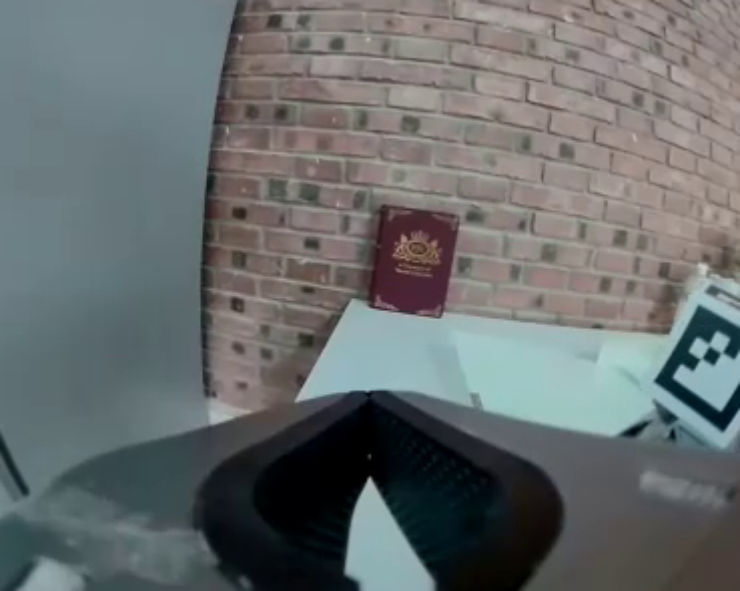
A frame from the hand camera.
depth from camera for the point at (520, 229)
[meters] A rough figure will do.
roughly 0.62 meters
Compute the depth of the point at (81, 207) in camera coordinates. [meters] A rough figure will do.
roughly 0.29 meters
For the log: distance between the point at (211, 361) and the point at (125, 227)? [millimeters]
roughly 487 millimeters
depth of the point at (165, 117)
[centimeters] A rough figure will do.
roughly 39 centimeters
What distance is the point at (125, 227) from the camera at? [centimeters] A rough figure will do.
roughly 38 centimeters
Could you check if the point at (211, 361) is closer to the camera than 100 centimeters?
yes
